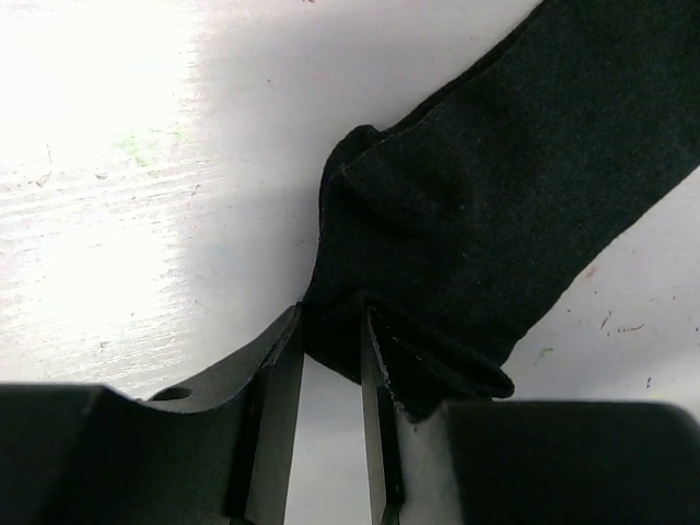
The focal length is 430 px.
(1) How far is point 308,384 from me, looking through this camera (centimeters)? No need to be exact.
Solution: 16 cm
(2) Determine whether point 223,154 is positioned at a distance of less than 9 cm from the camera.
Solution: no
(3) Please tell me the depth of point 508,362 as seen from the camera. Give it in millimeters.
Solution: 183 mm
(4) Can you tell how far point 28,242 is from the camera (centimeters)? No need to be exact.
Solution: 12 cm
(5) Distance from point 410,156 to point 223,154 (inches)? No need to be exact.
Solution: 2 in
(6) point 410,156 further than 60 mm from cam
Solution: yes
